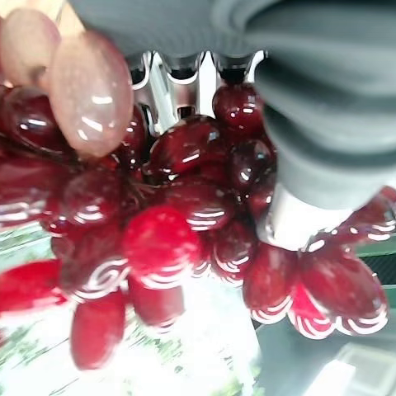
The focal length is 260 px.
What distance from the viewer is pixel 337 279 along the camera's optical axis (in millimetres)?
95

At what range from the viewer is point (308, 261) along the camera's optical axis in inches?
4.08

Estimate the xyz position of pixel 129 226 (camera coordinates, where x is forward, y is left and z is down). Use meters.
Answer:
(0.098, 0.026, 0.011)

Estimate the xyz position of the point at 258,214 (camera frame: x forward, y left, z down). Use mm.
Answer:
(105, -25, 7)

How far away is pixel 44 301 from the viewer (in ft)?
0.35

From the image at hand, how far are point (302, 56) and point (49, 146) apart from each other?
9.2 centimetres

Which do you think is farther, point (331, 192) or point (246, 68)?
point (246, 68)

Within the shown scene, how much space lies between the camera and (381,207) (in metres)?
0.10

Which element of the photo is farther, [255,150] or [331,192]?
[255,150]

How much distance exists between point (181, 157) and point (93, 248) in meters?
0.05

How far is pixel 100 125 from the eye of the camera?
0.294 feet

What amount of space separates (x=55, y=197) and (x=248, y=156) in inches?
2.99

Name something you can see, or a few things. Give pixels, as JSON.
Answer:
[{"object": "grapes", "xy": [167, 239]}]

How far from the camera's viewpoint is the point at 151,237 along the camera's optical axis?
0.09 m

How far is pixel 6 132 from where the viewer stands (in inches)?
3.93

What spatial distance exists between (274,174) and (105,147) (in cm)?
6.5

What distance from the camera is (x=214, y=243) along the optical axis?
11.2 cm

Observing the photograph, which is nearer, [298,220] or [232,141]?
[298,220]
